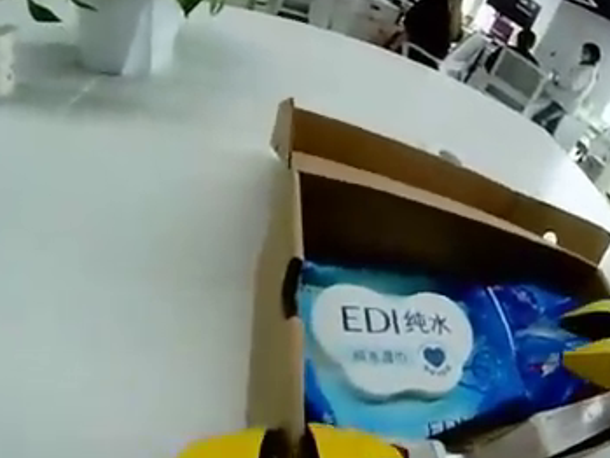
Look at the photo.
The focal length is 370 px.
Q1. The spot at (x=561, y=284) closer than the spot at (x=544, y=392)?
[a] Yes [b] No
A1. b

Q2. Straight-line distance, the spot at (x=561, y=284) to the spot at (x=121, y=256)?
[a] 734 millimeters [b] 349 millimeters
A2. b

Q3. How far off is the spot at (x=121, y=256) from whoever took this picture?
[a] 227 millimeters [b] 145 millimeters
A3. a

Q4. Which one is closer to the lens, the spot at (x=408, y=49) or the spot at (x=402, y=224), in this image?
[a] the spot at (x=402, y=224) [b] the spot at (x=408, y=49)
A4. a

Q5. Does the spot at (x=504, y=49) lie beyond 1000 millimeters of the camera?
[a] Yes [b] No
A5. a

